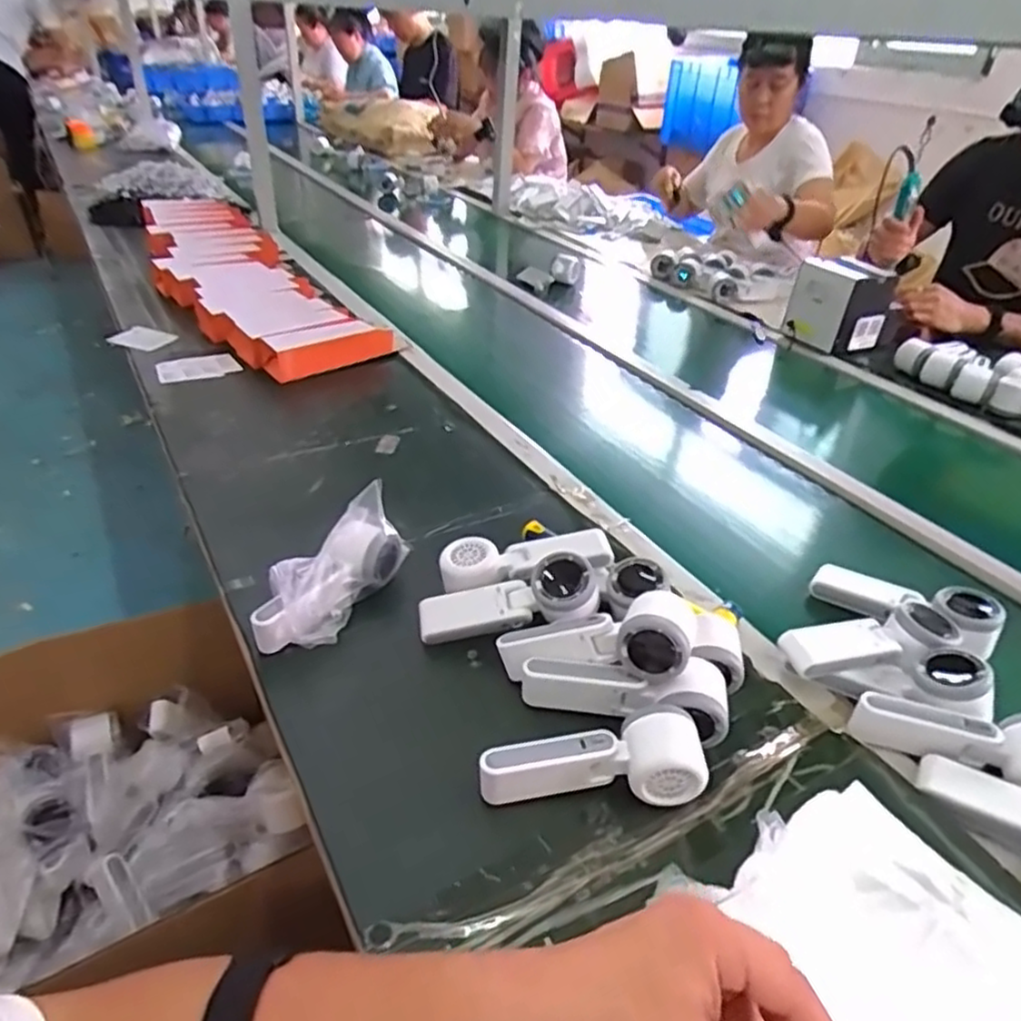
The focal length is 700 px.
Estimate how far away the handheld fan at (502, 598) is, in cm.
64.8
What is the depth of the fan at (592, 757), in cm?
53.0
